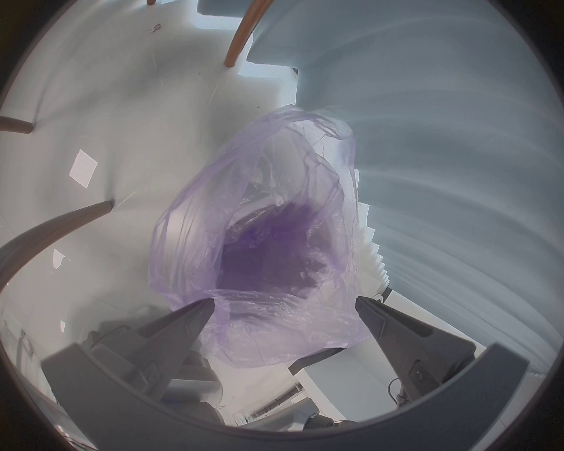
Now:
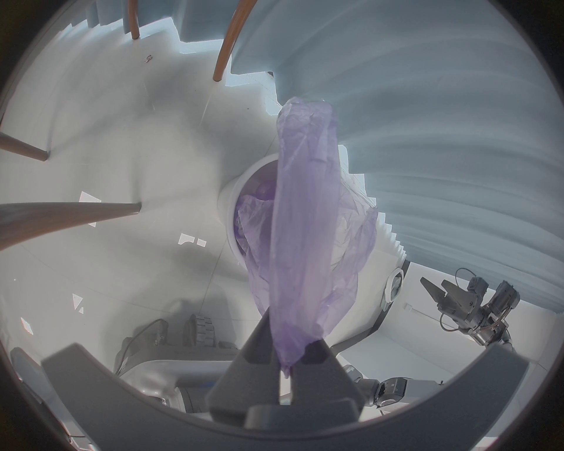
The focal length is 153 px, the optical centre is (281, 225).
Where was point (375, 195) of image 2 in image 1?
[375, 227]
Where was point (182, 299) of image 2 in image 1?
[151, 305]
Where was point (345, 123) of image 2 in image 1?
[366, 150]
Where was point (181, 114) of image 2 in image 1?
[176, 101]
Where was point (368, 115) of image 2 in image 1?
[395, 149]
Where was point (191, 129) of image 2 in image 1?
[184, 121]
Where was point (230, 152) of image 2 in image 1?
[226, 156]
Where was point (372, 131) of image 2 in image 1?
[394, 169]
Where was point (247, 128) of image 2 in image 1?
[251, 130]
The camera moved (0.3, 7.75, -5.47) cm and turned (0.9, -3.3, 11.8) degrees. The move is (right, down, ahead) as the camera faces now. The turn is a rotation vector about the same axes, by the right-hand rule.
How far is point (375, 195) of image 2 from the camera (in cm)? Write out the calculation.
Same point in image 1: (375, 227)
Lens distortion: too large to triangulate
Depth ≈ 74.6 cm
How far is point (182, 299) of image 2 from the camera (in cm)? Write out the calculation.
Same point in image 1: (151, 305)
Lens distortion: too large to triangulate
Depth ≈ 39.8 cm
